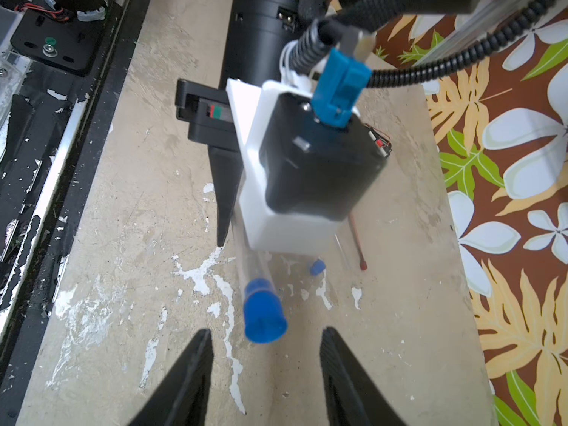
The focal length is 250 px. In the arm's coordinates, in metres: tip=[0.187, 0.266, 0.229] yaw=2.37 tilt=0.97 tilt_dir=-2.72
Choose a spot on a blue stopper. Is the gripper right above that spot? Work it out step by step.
Blue stopper: pixel (266, 324)
Where the gripper would land: (267, 343)
Offset right in the image ≈ -0.001 m
Offset up in the image ≈ 0.006 m
Image right, in the arm's axes = (cos(yaw), sin(yaw)) = (cos(2.37), sin(2.37)) = (-0.717, 0.697)
Image up, in the arm's axes = (-sin(yaw), cos(yaw)) = (-0.697, -0.717)
Move = offset right × image right + offset up × image up = -0.001 × (-0.717, 0.697) + 0.006 × (-0.697, -0.717) = (-0.003, -0.005) m
Goal = tip + move = (0.187, 0.266) + (-0.003, -0.005) = (0.184, 0.261) m
Distance to move = √((-0.003)² + (-0.005)²) = 0.006 m
Lined up (within 0.02 m)? 0.006 < 0.02, so yes
